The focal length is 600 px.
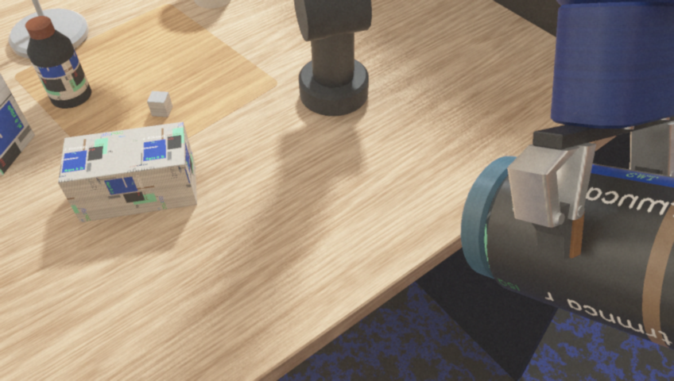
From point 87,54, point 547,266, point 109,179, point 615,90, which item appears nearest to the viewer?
point 615,90

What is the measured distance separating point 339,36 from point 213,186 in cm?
22.8

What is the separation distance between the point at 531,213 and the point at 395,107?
56.1 cm

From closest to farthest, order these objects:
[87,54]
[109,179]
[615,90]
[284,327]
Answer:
[615,90]
[284,327]
[109,179]
[87,54]

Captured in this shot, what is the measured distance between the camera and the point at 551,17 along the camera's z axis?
2.848 ft

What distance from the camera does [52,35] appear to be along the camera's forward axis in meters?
0.733

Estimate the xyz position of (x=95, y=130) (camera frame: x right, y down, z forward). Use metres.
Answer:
(-0.306, -0.076, 0.767)

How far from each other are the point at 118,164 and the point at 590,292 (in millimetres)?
512

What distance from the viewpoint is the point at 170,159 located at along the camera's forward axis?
63.8 centimetres

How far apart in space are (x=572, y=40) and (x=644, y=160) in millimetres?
95

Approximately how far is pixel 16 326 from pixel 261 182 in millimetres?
291

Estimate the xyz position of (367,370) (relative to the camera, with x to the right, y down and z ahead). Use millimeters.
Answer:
(77, 451, 1513)

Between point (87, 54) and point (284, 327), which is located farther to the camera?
point (87, 54)

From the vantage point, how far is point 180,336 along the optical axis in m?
0.582

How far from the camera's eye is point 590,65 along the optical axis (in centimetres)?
23.8

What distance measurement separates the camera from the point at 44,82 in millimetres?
766

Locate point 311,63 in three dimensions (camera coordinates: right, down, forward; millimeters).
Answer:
(-34, -166, 792)

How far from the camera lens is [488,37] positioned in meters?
0.881

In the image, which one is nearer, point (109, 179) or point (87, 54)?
point (109, 179)

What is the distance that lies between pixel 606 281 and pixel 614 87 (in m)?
0.079

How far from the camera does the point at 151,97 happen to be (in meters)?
0.768

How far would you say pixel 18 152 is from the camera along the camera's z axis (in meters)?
0.739

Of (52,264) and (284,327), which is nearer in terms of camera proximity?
(284,327)
